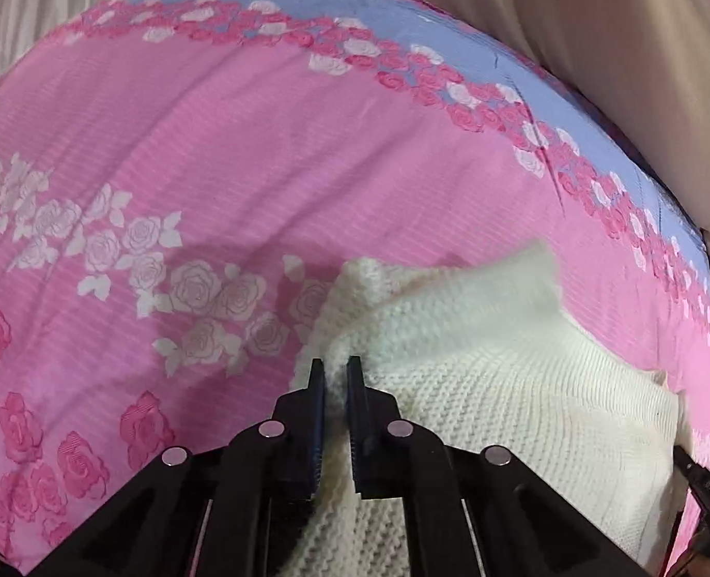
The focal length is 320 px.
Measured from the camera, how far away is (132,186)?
14.1 cm

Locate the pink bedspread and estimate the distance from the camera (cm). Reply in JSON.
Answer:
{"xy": [181, 156], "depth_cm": 15.5}

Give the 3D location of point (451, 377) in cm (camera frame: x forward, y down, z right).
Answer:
(13.4, 3.9, 4.3)

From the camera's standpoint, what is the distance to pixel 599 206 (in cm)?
25.5

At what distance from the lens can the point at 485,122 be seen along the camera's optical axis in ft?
0.79

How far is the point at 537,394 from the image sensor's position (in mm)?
140

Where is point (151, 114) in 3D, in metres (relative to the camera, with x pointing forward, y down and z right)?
(0.160, -0.119, -0.137)

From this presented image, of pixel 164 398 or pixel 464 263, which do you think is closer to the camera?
pixel 164 398

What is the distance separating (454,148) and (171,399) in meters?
0.24

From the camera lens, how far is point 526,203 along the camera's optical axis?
21.6cm

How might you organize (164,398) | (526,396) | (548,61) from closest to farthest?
(164,398) < (526,396) < (548,61)

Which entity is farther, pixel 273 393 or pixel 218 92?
pixel 218 92

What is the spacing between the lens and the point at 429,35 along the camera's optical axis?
0.944ft

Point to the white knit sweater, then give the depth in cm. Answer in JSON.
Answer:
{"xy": [491, 389], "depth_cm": 13.6}

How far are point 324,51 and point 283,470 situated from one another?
11.63 inches

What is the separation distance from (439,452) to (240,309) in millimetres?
105

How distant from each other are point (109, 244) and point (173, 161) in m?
0.06

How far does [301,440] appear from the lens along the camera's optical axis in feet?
0.24

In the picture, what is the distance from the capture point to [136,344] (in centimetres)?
12.0
